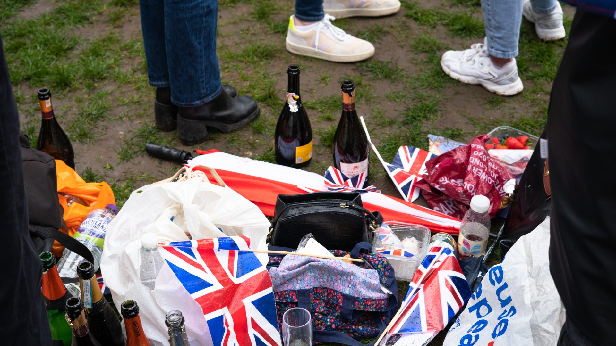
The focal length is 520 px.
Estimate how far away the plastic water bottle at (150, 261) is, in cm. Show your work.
Edge pixels: (153, 232), (151, 290)
Real size ≈ 20.7 cm
Apparent size = √((153 - 151)² + (290 - 232)²) = 58 px
Distance from the camera = focal length × real size / apparent size = 520 × 20.7 / 58 = 185.6 cm
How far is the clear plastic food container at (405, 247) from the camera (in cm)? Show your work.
Edge pixels: (401, 222), (401, 280)
Real size ≈ 25.4 cm
Apparent size = 280 - 222 = 58 px
Distance from the camera = focal length × real size / apparent size = 520 × 25.4 / 58 = 227.7 cm
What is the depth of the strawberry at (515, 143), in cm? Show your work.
Edge pixels: (505, 144), (524, 144)
Real size ≈ 10.3 cm
Apparent size = 524 - 505 = 19 px
Distance from the camera = focal length × real size / apparent size = 520 × 10.3 / 19 = 281.9 cm
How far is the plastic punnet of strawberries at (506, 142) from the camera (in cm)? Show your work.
Edge pixels: (486, 144), (531, 144)
Real size ≈ 24.8 cm
Apparent size = 531 - 486 = 45 px
Distance from the camera = focal length × real size / apparent size = 520 × 24.8 / 45 = 286.6 cm
